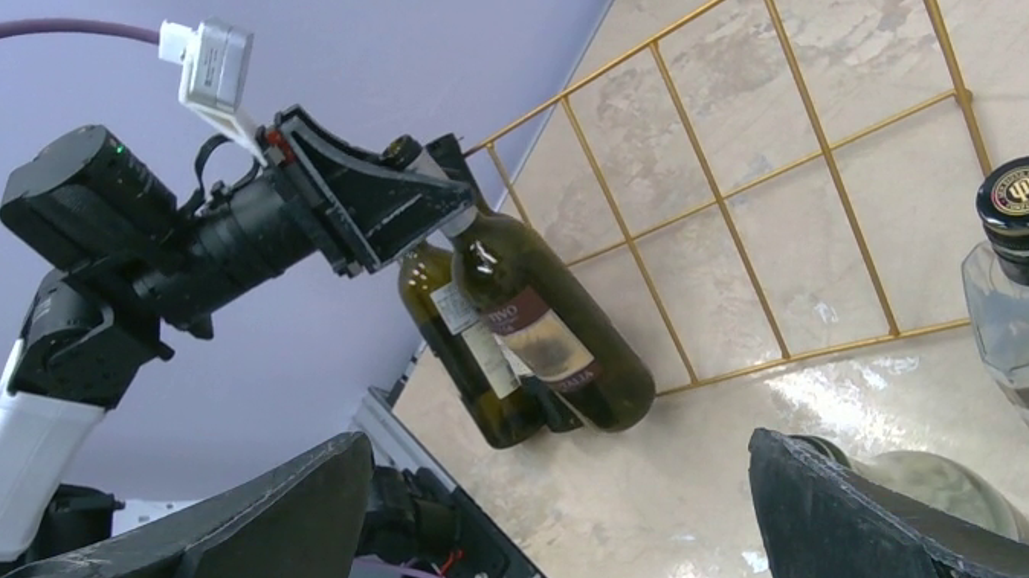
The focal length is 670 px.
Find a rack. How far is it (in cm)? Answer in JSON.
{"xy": [956, 80], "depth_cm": 52.1}
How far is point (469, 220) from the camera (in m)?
0.45
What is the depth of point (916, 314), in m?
0.51
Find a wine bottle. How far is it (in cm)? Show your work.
Pixel: (542, 313)
Edge pixels: (512, 348), (584, 290)
Apparent size = √((584 - 512)² + (348 - 290)²) = 92 px
Actual size ≈ 7.0 cm
Distance from the camera = focal length × actual size / apparent size = 670 × 7.0 / 92 = 51.0 cm
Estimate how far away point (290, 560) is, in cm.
10.3
